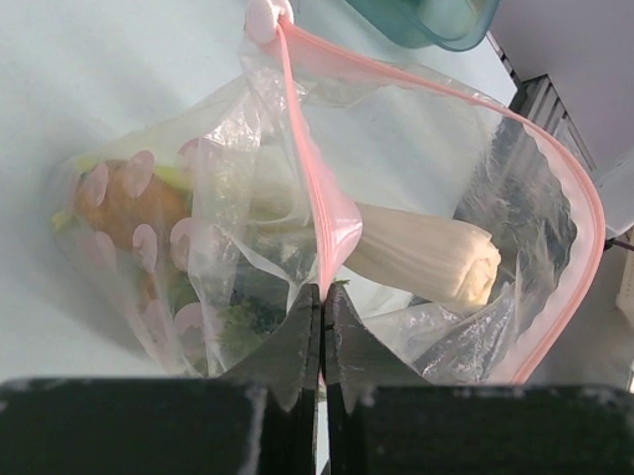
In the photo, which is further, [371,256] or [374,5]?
[374,5]

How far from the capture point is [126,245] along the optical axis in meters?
0.286

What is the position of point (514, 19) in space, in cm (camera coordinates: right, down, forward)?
(29.7, -32.9, 72.0)

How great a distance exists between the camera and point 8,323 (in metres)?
0.317

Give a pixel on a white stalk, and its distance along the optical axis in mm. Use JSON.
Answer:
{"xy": [424, 253], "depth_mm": 245}

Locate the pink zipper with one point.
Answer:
[312, 147]

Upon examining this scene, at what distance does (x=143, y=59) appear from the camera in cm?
38.3

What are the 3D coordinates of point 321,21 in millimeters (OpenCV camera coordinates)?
(5, -221, 497)

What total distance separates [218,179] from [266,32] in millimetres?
78

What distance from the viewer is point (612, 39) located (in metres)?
0.673

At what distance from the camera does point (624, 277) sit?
2.808 ft

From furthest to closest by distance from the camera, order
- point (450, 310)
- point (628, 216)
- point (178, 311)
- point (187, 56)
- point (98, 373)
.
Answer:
point (628, 216) → point (187, 56) → point (98, 373) → point (178, 311) → point (450, 310)

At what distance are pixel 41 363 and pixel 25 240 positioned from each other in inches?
3.27

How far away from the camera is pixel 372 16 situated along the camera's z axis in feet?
1.723

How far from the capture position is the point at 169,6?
0.399 m

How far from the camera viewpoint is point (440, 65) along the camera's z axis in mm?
610

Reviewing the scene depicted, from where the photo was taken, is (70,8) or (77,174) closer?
(77,174)

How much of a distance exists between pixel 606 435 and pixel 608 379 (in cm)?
94.8

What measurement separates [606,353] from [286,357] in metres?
0.899
